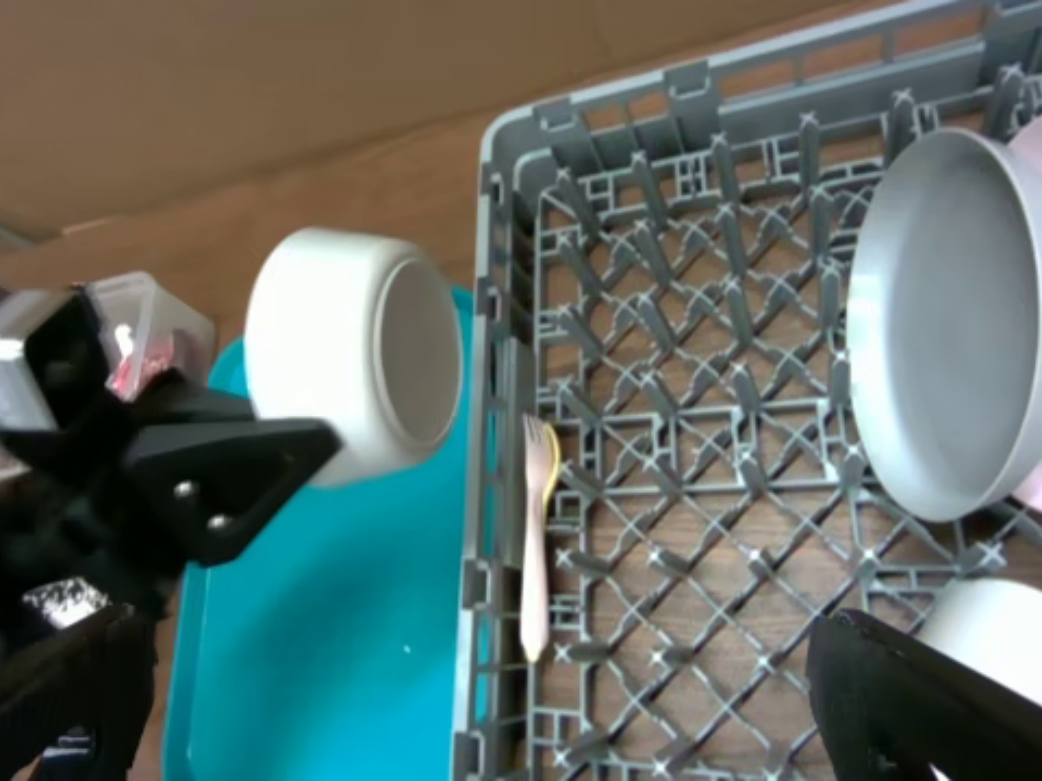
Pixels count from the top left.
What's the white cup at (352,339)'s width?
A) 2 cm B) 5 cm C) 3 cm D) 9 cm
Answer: D
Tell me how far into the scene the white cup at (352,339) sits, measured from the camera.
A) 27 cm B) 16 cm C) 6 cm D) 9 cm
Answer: A
